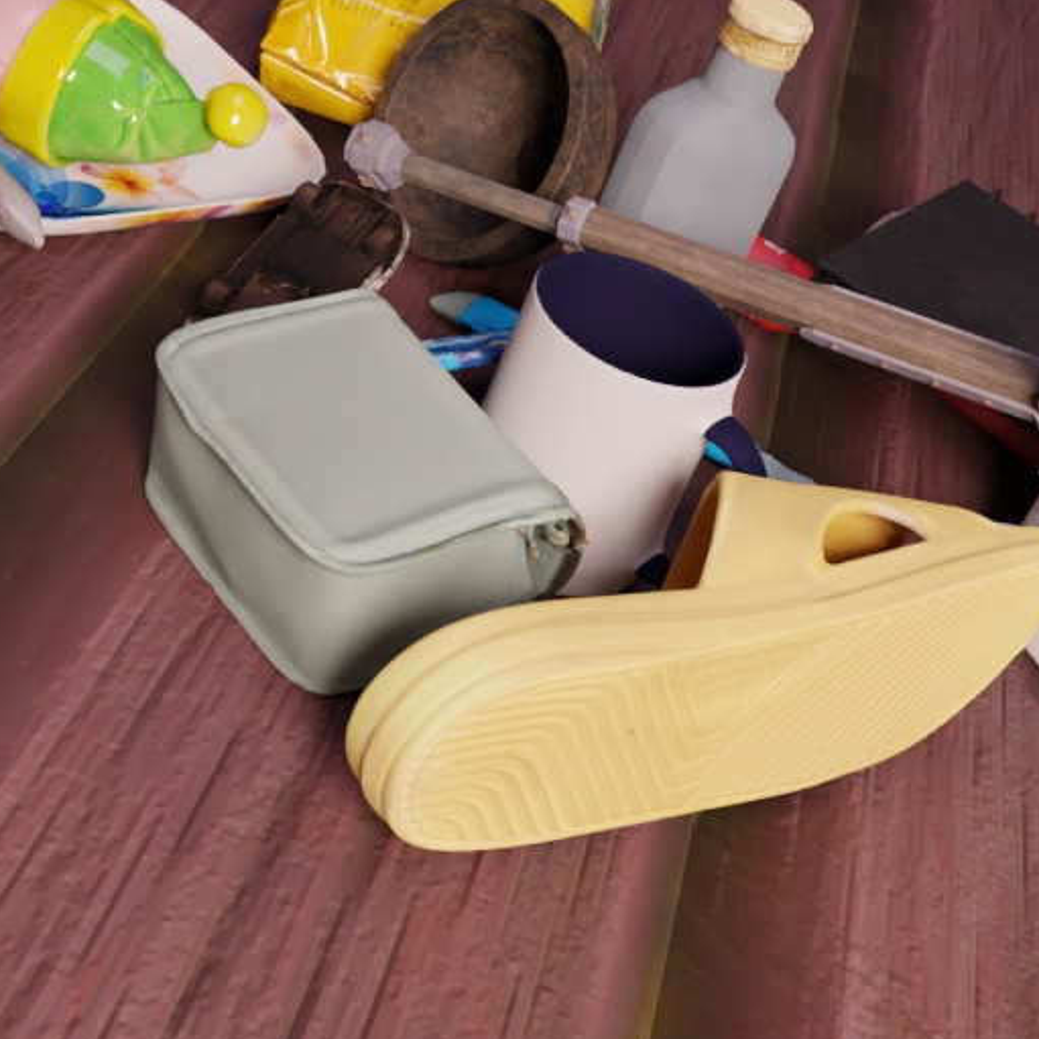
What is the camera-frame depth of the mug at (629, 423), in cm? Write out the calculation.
Edge pixels: (697, 290), (559, 593)
Real size across the line of sight ~ 11.7 cm
Size in pixels = sqrt((697 - 559)**2 + (593 - 290)**2) = 333 px
Focal length ~ 1870 px
Depth = focal length * real size / size in pixels = 1870 * 11.7 / 333 = 65.7 cm
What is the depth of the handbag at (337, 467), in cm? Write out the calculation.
Edge pixels: (195, 321), (441, 627)
Real size across the line of sight ~ 12.9 cm
Size in pixels = sqrt((441 - 195)**2 + (627 - 321)**2) = 393 px
Depth = focal length * real size / size in pixels = 1870 * 12.9 / 393 = 61.4 cm
